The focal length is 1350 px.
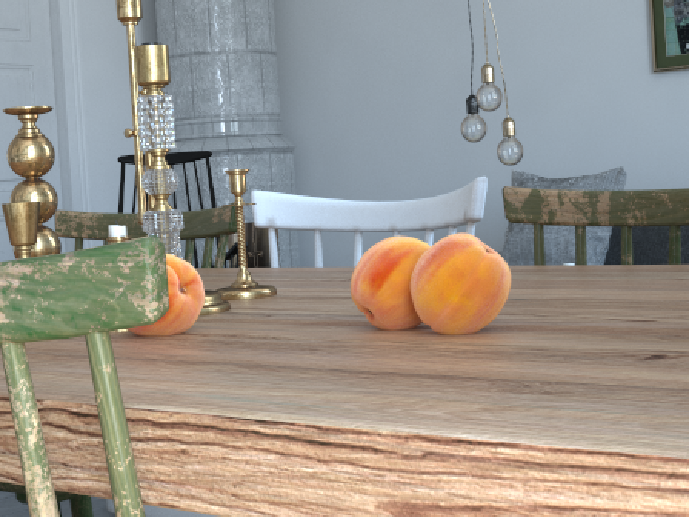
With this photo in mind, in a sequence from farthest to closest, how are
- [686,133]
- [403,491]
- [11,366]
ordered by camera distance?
[686,133]
[11,366]
[403,491]

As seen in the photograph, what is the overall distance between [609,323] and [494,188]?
515 cm

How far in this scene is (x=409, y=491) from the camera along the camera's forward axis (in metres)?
0.72

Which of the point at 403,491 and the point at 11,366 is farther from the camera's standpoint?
the point at 11,366

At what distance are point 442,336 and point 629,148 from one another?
4840 mm

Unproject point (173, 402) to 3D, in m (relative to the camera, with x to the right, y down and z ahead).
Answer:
(-0.11, 0.09, 0.86)

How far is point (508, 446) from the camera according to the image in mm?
680

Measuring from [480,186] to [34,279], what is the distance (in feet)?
3.92

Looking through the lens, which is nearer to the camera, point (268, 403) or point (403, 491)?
point (403, 491)

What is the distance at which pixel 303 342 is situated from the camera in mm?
1182

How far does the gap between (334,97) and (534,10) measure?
4.06 ft

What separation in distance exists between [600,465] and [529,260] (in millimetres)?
4757

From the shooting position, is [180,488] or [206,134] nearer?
[180,488]

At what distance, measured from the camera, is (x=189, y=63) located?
21.8ft

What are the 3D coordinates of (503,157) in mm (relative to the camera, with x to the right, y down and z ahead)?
(443, -281, 3765)

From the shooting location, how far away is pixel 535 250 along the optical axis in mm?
1880

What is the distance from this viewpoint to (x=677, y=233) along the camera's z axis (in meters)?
1.80

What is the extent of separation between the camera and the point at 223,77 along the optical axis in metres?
6.62

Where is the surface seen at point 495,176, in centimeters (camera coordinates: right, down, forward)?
(70, -38, 629)

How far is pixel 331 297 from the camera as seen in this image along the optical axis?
1611mm

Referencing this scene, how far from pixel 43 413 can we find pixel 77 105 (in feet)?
19.2

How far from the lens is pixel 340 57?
682 cm

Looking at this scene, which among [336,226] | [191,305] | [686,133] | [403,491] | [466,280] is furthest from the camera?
[686,133]
